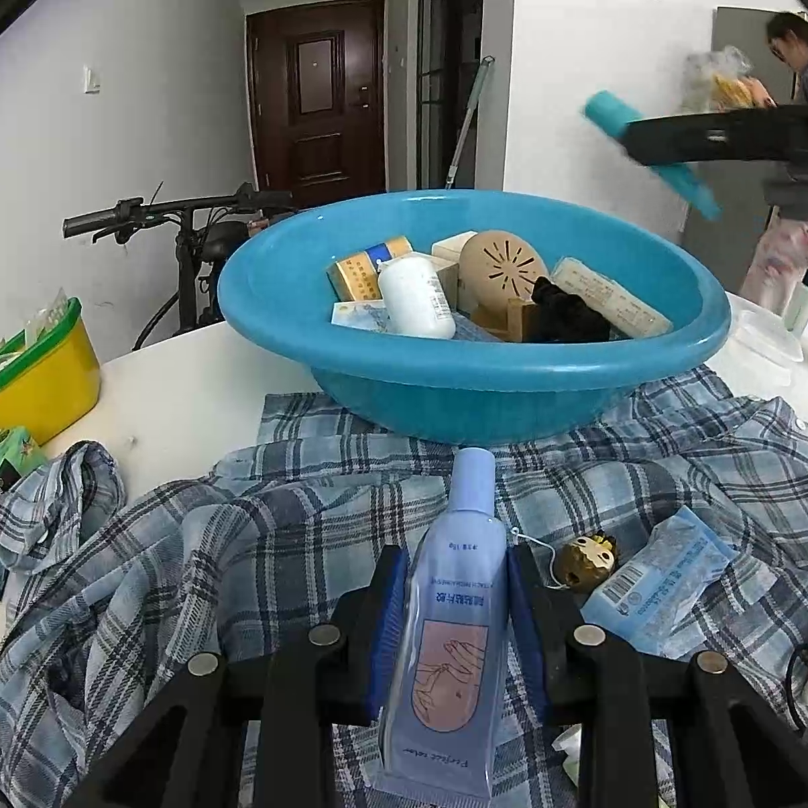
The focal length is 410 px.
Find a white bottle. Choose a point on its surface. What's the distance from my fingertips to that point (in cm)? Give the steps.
Where the fingertips would meet: at (455, 557), depth ≈ 13.1 cm
White bottle: at (414, 296), depth ≈ 24.2 cm
Forward = object depth - fingertip depth = 24.2 - 13.1 = 11.1 cm
Right of the fingertips ≈ -2.6 cm
Down from the fingertips ≈ -13.0 cm
Straight-line distance = √(forward² + right² + down²) = √(11.1² + (-2.6)² + (-13.0)²) = 17.3 cm
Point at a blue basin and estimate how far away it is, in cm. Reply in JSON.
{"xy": [390, 393], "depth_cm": 19.2}
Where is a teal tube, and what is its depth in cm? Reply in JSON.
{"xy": [605, 112], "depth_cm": 11.5}
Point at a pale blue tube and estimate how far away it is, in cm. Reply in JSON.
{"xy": [454, 628], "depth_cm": 10.5}
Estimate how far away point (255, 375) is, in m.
0.294
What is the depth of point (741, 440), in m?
0.252
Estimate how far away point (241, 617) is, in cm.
15.4
